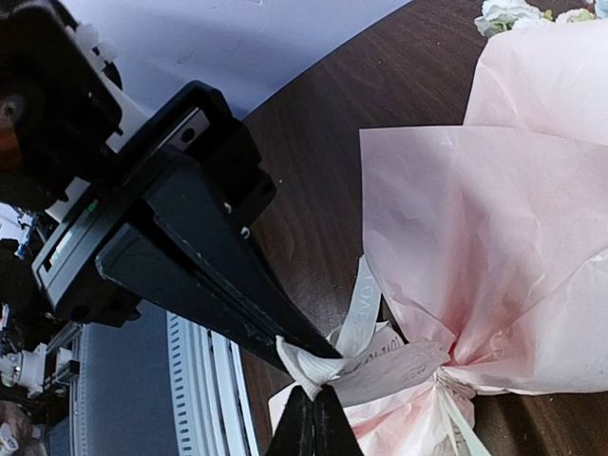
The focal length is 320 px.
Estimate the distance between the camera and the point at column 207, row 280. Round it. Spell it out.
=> nine centimetres
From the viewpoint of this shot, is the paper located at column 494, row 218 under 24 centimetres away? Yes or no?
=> yes
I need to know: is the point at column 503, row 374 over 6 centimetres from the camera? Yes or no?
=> yes
